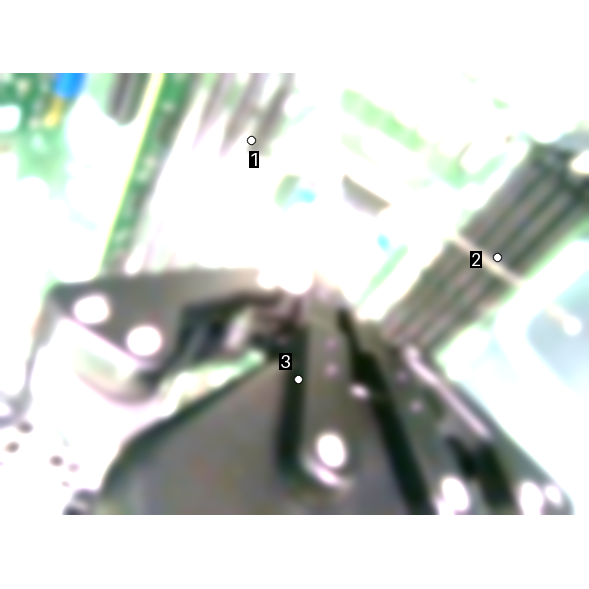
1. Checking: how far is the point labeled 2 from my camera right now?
16 centimetres
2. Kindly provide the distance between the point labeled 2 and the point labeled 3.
13 centimetres
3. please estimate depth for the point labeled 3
8 centimetres
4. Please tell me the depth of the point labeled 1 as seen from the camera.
14 centimetres
